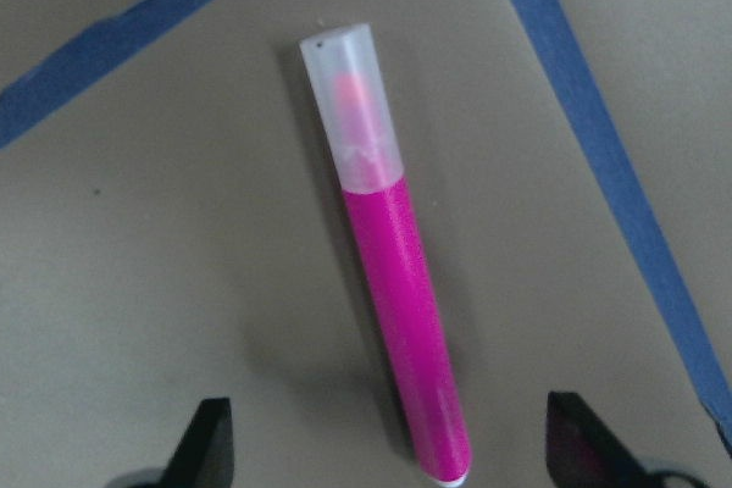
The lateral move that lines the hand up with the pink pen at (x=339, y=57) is 0.5 in left.
